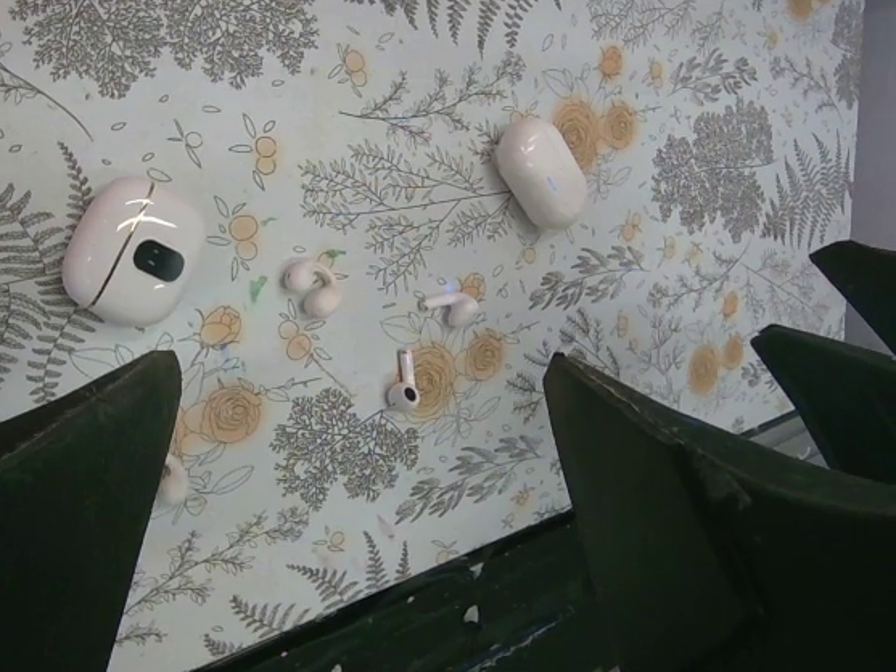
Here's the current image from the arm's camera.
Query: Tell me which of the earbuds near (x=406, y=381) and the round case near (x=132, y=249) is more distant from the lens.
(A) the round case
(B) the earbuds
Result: (B)
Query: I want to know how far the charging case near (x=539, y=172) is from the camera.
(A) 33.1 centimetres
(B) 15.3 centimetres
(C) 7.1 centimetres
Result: (A)
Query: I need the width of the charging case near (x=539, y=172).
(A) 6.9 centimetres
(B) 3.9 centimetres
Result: (B)
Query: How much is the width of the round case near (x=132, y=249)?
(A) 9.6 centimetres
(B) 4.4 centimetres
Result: (B)
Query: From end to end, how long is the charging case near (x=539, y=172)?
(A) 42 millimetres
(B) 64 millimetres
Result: (B)
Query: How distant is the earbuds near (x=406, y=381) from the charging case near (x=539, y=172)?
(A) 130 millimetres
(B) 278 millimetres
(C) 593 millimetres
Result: (A)
